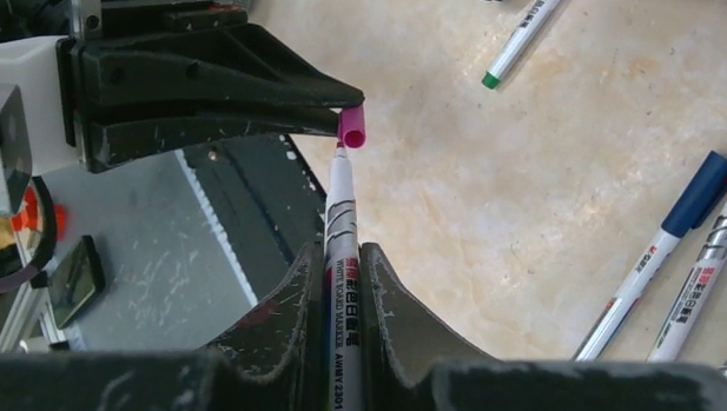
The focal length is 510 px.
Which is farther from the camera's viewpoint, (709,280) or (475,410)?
(709,280)

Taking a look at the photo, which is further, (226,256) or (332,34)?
(226,256)

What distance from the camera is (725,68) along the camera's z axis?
23.1 centimetres

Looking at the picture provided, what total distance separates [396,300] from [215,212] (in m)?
0.408

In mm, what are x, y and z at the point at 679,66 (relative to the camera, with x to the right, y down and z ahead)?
(153, -67, 242)

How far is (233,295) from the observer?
1.538 ft

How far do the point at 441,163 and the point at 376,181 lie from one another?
0.180 ft

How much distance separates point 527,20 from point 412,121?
98 mm

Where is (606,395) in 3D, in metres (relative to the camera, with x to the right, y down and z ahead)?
(0.016, 0.012, 0.033)

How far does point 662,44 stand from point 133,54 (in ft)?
0.810

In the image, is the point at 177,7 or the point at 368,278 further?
the point at 177,7

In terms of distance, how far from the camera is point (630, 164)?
0.259 meters

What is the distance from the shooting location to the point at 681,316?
0.240 metres

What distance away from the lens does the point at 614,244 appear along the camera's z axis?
0.266 meters

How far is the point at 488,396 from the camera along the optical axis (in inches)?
1.31

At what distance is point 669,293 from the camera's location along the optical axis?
0.823ft

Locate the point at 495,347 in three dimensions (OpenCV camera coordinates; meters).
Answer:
(0.080, 0.086, 0.313)

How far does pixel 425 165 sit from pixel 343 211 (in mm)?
190

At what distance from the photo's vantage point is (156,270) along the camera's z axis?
55.2 centimetres

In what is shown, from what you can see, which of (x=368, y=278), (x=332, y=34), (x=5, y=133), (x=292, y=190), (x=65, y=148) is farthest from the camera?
(x=292, y=190)

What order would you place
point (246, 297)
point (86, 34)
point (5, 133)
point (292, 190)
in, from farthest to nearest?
1. point (246, 297)
2. point (292, 190)
3. point (86, 34)
4. point (5, 133)

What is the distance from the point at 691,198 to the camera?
23.5 cm

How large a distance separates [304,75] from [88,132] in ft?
0.343
